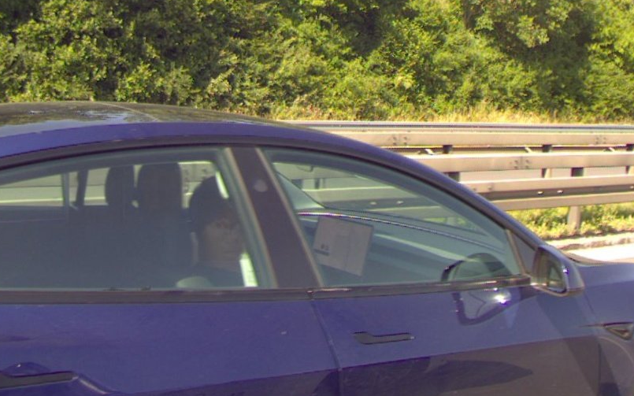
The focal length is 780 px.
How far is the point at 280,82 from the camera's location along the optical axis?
29462 mm

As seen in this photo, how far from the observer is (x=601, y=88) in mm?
40996

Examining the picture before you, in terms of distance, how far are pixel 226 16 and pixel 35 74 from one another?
800cm

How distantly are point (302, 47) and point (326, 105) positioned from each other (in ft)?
8.29

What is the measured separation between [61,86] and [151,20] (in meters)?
4.04

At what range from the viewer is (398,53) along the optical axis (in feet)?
108

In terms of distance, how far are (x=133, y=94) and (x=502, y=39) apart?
70.3 ft

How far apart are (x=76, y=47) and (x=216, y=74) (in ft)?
17.5

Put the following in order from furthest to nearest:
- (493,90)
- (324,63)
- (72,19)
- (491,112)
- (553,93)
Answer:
(553,93)
(493,90)
(491,112)
(324,63)
(72,19)

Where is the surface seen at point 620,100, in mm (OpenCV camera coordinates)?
(15517, -4953, 42475)

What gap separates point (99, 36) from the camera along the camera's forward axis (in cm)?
2434

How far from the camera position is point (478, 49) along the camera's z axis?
37383mm

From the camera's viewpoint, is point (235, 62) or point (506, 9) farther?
point (506, 9)

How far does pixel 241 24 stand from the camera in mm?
29036

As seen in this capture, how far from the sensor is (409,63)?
109ft

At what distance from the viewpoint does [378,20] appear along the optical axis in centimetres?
3271

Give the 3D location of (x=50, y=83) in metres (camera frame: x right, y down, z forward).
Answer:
(-8.49, -3.45, 23.64)

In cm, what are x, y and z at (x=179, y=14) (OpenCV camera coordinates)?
(-488, -621, 2664)

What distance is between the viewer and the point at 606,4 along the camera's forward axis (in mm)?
46190

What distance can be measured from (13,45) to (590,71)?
29.3 metres

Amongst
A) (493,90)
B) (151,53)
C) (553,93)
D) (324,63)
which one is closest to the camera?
(151,53)

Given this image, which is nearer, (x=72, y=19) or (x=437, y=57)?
(x=72, y=19)

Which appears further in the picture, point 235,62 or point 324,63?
point 324,63
